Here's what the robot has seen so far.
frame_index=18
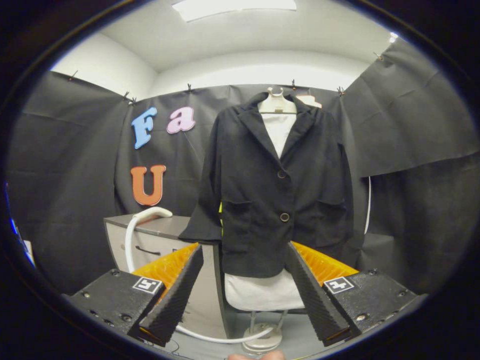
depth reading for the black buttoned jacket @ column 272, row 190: 40 centimetres
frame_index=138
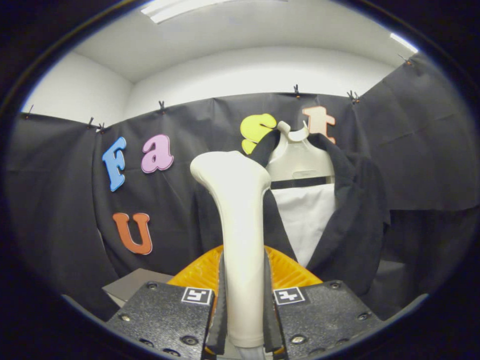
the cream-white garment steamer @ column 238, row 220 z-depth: 12 centimetres
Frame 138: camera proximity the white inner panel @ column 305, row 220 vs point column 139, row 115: The white inner panel @ column 305, row 220
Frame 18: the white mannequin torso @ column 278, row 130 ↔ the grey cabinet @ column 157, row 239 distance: 55 centimetres
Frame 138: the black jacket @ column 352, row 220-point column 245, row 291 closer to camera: Point column 245, row 291
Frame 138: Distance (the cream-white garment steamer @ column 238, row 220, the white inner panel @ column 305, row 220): 17 centimetres
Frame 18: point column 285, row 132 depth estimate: 46 centimetres
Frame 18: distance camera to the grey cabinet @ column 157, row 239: 43 centimetres
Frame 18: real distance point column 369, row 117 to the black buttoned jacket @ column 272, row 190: 81 centimetres
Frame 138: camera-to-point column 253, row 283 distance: 9 centimetres
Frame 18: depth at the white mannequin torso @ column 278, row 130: 47 centimetres
